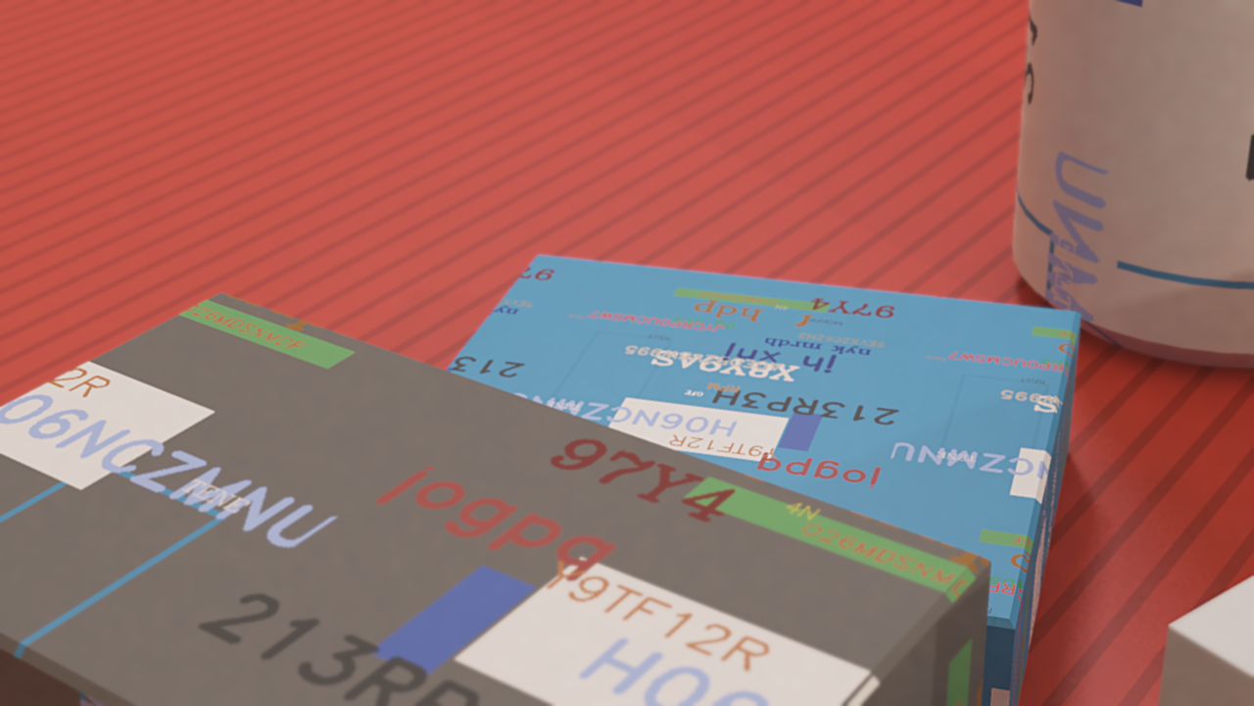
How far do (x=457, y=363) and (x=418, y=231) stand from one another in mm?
105

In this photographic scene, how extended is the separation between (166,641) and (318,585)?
0.014m

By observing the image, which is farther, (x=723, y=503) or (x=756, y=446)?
(x=756, y=446)

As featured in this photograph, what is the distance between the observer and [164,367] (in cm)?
19.4

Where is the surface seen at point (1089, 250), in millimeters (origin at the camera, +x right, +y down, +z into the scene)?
(78, -17, 311)

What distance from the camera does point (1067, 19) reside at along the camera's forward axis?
0.300m

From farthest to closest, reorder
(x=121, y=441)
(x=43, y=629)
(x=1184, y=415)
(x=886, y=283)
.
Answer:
(x=886, y=283) > (x=1184, y=415) > (x=121, y=441) > (x=43, y=629)

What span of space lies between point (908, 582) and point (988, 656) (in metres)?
0.065

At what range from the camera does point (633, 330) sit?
27.9 centimetres

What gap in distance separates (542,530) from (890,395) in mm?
105

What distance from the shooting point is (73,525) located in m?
0.168

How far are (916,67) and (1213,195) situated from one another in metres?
0.160

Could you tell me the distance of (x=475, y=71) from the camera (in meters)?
0.454

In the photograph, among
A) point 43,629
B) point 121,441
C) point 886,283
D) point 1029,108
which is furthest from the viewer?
point 886,283

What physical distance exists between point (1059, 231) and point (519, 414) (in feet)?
0.524

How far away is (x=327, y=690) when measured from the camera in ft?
0.480

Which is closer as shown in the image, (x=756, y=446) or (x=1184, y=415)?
(x=756, y=446)

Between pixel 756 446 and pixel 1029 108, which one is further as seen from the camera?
pixel 1029 108

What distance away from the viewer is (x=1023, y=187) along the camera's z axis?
328 mm

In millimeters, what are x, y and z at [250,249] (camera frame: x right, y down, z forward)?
(-75, -21, 368)

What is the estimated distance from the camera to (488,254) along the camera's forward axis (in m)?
0.362

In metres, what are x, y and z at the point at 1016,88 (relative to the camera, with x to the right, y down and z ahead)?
(0.091, -0.062, 0.430)

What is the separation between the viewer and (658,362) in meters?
0.270
